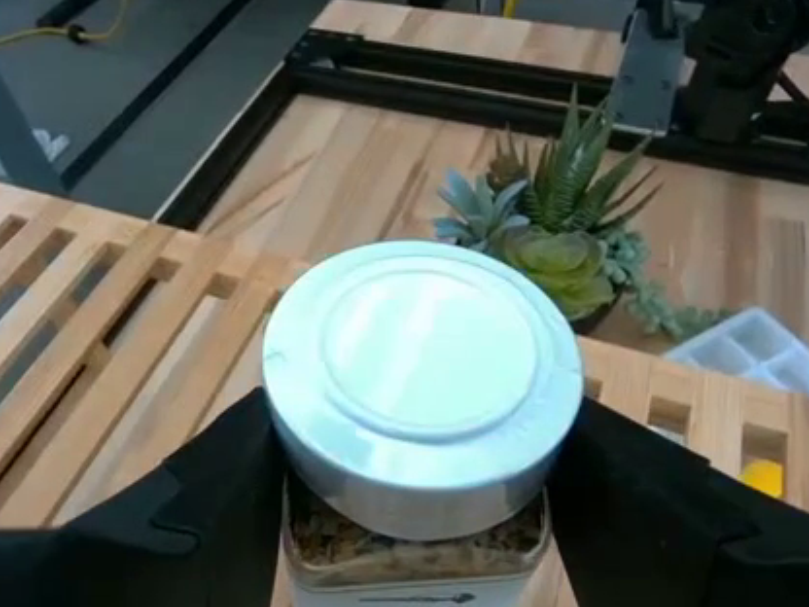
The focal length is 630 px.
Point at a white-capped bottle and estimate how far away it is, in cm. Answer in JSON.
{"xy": [422, 376], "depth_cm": 8.5}
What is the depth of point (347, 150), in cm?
56.3
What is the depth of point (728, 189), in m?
0.490
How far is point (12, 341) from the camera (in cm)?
23.8
